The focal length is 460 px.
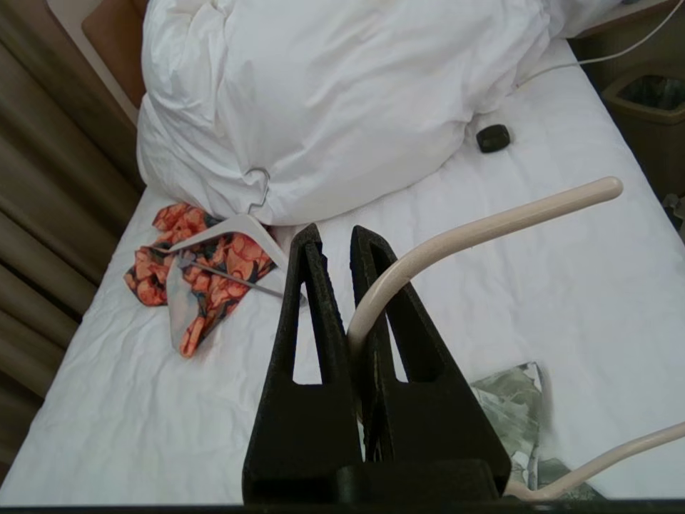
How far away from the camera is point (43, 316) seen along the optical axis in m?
1.46

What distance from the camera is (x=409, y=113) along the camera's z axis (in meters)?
0.81

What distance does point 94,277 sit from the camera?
1.67 metres

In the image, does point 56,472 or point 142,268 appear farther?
point 142,268

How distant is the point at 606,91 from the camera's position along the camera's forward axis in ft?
4.11

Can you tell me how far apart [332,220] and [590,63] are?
0.85 m

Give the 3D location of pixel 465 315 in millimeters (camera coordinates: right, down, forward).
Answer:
(180, 87, 688)

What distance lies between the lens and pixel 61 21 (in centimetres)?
125.2

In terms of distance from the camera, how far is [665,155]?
48.28 inches

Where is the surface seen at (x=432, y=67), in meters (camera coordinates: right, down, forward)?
(0.154, -0.330, 0.805)

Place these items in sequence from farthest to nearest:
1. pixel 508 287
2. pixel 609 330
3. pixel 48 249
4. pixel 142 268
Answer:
pixel 48 249, pixel 142 268, pixel 508 287, pixel 609 330

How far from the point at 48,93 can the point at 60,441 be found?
1.43 meters

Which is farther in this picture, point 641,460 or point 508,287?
point 508,287

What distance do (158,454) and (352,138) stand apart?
0.64 meters

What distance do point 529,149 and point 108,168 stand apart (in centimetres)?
165.5

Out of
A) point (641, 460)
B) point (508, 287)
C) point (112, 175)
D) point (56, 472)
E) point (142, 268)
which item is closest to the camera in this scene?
point (641, 460)

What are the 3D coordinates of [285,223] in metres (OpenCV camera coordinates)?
(-0.116, -0.069, 0.911)

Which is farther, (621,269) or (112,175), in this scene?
(112,175)

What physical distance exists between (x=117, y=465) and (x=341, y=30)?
2.801 feet

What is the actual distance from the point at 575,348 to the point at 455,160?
44.2cm

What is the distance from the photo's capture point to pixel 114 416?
826mm

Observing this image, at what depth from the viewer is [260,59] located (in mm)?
826

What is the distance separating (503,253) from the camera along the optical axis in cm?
73.3
